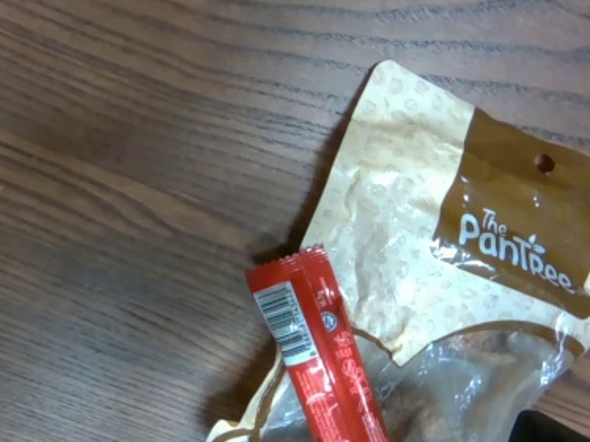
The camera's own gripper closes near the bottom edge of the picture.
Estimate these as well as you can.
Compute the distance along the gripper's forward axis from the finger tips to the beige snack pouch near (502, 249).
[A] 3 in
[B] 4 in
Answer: B
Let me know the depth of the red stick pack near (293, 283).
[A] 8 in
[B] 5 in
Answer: A
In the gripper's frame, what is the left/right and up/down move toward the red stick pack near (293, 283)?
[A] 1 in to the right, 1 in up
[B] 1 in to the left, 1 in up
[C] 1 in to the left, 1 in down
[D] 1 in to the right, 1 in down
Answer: D
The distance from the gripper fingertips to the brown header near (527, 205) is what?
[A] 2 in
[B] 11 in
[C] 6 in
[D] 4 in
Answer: C
